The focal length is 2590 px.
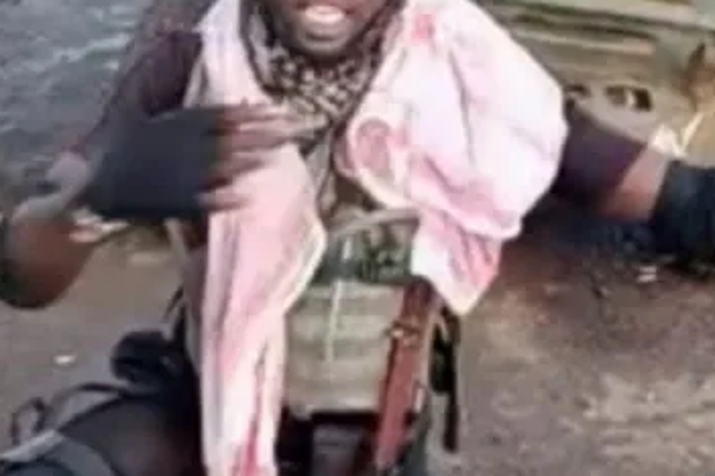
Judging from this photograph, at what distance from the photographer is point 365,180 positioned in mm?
3232

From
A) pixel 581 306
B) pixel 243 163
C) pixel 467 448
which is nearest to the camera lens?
pixel 243 163

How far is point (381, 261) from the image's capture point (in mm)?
3258

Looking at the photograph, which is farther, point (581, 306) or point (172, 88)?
point (581, 306)

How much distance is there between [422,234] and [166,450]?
17.0 inches

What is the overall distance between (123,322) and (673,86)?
1.52 meters

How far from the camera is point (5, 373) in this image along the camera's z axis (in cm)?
593

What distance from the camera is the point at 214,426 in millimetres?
3214

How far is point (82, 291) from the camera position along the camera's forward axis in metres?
6.60

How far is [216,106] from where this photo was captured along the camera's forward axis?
3027 millimetres

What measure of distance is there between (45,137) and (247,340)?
5.20 m

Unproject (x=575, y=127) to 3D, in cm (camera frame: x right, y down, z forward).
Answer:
(28, -14, 336)

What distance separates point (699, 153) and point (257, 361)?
3.66 metres

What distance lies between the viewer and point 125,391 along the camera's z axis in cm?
337

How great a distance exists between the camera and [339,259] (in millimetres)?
3250

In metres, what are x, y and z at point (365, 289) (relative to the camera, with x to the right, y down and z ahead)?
(0.01, 0.07, 3.26)

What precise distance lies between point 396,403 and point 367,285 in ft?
0.51

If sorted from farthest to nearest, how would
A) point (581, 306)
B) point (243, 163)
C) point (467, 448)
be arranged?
point (581, 306) → point (467, 448) → point (243, 163)

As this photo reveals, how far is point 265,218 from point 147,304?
3.39 metres

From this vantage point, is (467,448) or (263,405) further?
(467,448)

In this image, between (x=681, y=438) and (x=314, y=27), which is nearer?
(x=314, y=27)

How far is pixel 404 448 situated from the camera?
333 cm

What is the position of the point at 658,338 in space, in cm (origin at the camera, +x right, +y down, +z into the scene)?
(75, 25, 647)
